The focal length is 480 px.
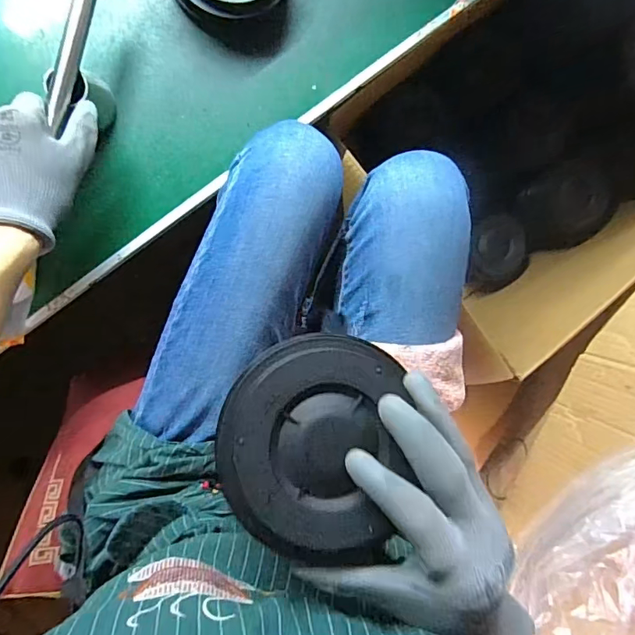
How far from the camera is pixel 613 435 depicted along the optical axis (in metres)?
0.587

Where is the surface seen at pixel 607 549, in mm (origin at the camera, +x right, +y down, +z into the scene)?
(275, 220, 475)

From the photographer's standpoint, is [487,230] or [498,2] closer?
[498,2]

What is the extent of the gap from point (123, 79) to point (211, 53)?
3.76 inches

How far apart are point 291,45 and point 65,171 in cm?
27.3

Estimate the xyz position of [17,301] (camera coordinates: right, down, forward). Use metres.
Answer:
(-0.280, -0.015, 0.442)

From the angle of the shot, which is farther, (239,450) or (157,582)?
(157,582)

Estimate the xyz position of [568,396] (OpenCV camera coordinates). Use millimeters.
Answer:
(338, 106, 665)

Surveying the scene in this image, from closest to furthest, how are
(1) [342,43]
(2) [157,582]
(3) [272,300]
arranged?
(2) [157,582] → (3) [272,300] → (1) [342,43]

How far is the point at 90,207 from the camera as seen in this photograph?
48.4 centimetres

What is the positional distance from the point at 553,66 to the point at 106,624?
879 millimetres

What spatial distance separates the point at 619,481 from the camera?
50.7cm

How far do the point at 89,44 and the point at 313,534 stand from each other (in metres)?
0.491

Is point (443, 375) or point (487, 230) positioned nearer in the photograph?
point (443, 375)

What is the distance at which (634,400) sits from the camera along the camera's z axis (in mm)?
590

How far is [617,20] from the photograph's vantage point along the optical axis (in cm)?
71.7

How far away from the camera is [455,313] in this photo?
0.459 meters

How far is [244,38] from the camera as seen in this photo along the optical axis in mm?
499

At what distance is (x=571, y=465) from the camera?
2.012ft

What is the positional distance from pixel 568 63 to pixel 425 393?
712mm

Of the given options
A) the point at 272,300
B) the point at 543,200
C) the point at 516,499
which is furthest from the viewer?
the point at 543,200

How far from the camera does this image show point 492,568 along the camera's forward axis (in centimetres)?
26.3

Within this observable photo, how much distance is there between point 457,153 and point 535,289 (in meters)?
0.275
